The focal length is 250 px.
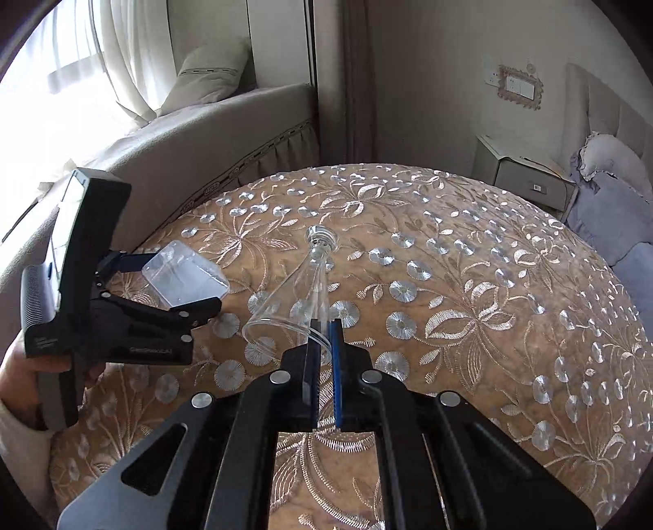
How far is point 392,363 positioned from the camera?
0.159m

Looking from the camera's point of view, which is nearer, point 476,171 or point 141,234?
point 141,234

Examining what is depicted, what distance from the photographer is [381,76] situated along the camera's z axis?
0.936 meters

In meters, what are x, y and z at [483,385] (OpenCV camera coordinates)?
(0.111, 0.083, 0.137)

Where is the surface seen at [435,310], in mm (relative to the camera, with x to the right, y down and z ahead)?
(88, 35, 187)

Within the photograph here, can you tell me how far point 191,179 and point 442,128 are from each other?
1205 millimetres

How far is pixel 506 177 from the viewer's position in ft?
2.592

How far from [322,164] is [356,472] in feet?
3.082

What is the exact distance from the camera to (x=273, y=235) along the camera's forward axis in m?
0.265

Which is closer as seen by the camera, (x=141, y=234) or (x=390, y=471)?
(x=390, y=471)

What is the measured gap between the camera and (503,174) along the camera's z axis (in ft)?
2.585

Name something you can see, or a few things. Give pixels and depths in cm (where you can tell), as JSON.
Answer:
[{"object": "round table", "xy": [469, 294], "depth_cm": 19.5}, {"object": "beige window seat", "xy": [212, 135]}, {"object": "clear cone-shaped plastic cup", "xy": [302, 285]}, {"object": "nightstand", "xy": [526, 175], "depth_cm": 74.3}]

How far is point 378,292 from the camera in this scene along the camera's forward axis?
0.204 m

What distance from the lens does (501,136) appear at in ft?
3.080

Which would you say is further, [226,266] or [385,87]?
[385,87]

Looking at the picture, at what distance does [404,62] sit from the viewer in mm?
853

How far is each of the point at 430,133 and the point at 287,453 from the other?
137.7cm

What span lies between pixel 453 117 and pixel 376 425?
1.374 metres
